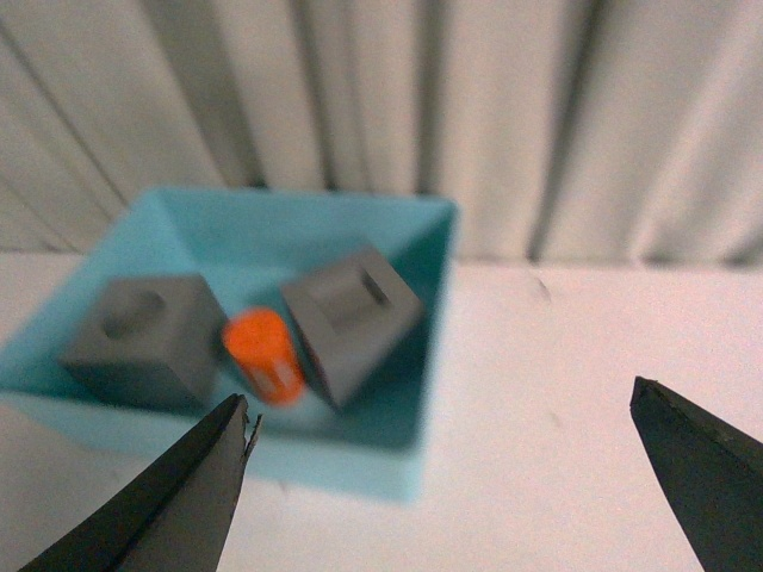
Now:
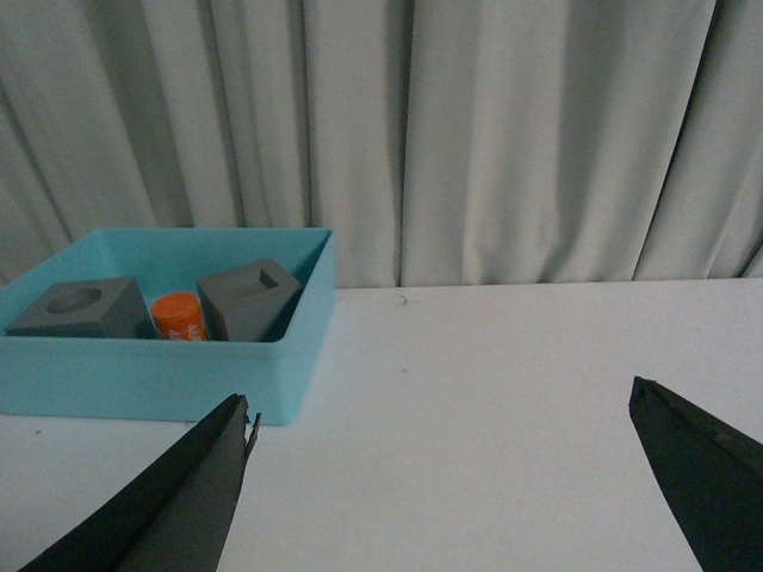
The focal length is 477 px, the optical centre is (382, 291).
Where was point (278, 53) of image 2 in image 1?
out of view
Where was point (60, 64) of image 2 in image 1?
out of view
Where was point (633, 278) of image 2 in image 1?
out of view
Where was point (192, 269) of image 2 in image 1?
[270, 241]
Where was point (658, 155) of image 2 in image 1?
out of view
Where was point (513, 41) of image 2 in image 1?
out of view
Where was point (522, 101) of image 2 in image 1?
out of view
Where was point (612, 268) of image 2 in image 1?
out of view
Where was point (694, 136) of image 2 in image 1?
out of view
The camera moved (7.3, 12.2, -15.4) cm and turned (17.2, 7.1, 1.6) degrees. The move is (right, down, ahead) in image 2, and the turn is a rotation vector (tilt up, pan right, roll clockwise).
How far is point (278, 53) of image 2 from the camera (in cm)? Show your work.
Match in image 1: out of view, so can't triangulate
Depth by eye ≈ 48.2 cm
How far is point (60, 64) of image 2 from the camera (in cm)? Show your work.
Match in image 1: out of view, so can't triangulate
Depth by eye ≈ 49.3 cm
